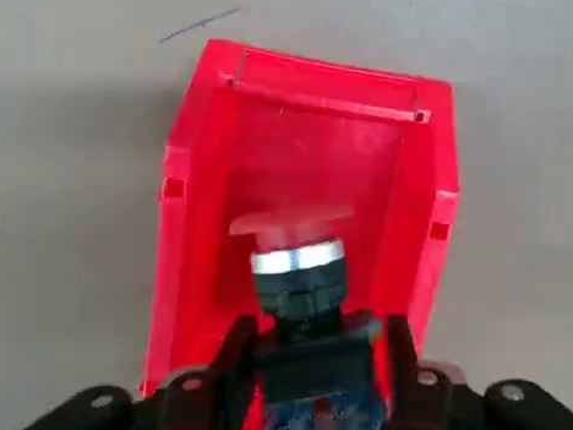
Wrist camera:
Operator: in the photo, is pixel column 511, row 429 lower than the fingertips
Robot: yes
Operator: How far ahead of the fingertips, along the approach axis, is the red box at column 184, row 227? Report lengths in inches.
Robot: approx. 1.4 in
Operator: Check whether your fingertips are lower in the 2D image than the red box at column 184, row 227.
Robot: yes
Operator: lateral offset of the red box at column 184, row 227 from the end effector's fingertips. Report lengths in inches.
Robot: 2.3 in left
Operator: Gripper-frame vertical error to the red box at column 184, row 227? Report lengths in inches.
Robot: 1.1 in up
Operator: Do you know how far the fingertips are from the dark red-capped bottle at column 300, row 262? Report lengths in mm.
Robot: approx. 34 mm
